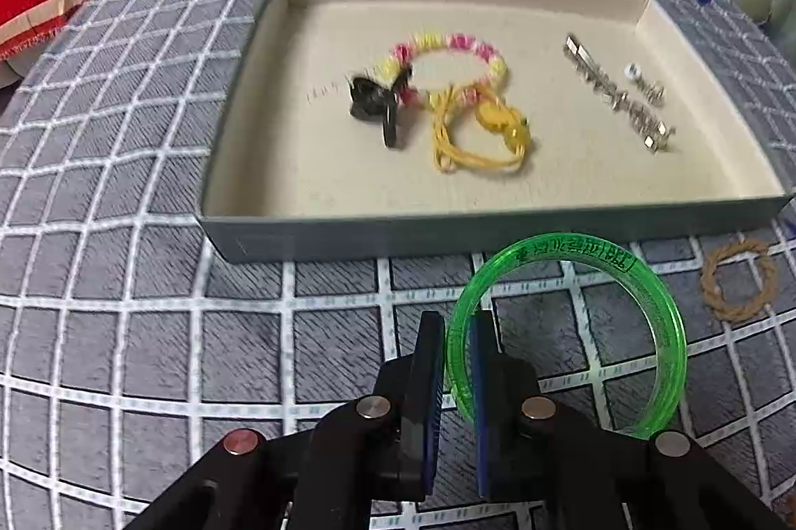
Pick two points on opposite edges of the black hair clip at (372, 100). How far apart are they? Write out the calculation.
Physical size ≈ 2.3 cm
Endpoints: (350, 95), (397, 106)
Size in pixels = sqrt((397 - 350)^2 + (106 - 95)^2) = 48 px
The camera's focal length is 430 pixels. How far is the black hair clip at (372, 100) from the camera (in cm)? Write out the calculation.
Depth = focal length * physical size / size in pixels = 430 * 2.3 / 48 = 20.6 cm
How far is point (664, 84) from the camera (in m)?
0.275
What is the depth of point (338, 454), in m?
0.065
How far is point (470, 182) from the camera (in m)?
0.199
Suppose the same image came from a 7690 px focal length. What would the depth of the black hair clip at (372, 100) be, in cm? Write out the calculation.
Depth = focal length * physical size / size in pixels = 7690 * 2.3 / 48 = 368.5 cm
